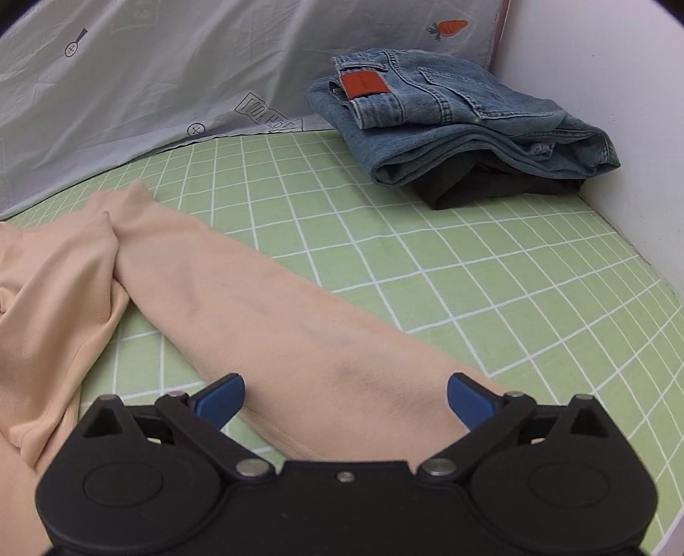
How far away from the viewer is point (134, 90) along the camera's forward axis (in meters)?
0.34

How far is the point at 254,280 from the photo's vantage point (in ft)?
0.71

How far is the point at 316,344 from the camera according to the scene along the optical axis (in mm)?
169

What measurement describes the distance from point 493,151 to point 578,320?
176mm

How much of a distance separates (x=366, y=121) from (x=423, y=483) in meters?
0.27

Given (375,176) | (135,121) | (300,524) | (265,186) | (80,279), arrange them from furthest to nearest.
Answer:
(135,121) → (265,186) → (375,176) → (80,279) → (300,524)

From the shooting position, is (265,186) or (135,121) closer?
(265,186)

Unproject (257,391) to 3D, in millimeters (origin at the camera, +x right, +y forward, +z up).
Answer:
(-46, 149, -47)

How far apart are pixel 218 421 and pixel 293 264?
154mm

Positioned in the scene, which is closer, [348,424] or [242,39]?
[348,424]

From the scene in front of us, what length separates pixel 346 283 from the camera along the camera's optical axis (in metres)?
0.23

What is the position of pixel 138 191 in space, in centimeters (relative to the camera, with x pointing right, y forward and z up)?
(-23.0, 27.9, 11.5)

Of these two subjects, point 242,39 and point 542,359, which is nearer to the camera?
point 542,359

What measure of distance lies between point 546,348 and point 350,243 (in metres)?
0.17

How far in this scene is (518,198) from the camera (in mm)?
332

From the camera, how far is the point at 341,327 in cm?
18.3

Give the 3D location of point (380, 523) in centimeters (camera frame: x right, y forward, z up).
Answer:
(0.5, 4.2, -3.6)

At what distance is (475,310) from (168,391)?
0.21 m

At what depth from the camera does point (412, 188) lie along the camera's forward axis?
0.32 m

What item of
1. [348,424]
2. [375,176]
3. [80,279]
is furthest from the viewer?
[375,176]

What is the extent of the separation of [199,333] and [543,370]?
21.8 centimetres

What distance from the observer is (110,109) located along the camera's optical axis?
34.0 cm

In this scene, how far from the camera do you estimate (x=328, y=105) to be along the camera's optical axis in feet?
1.01
